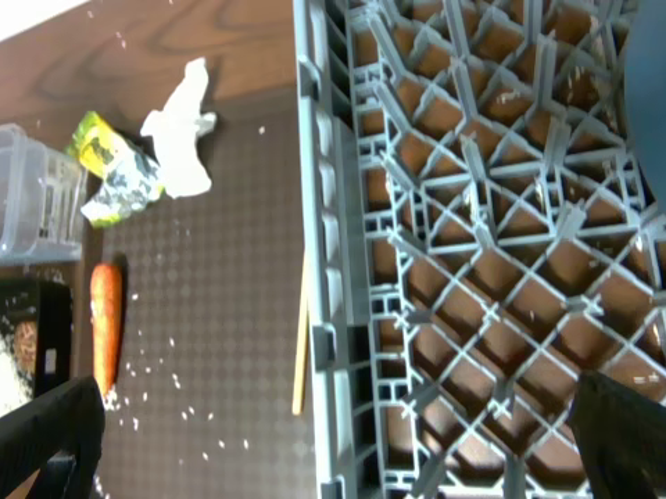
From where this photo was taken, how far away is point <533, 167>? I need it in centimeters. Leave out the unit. 33.0
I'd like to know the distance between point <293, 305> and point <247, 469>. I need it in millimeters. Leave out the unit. 150
